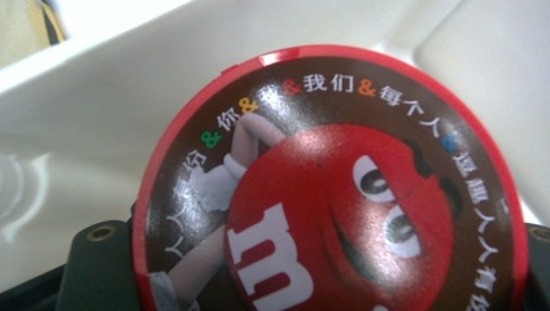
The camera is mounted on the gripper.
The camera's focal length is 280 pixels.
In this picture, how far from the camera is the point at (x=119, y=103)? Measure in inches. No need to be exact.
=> 3 inches
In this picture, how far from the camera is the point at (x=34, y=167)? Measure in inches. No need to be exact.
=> 3 inches
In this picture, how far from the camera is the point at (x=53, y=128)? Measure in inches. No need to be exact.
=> 3 inches
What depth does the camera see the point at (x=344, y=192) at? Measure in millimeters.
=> 61 millimeters
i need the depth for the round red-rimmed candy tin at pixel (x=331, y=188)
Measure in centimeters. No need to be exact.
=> 6 centimeters
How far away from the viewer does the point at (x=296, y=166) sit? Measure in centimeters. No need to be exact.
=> 6 centimeters
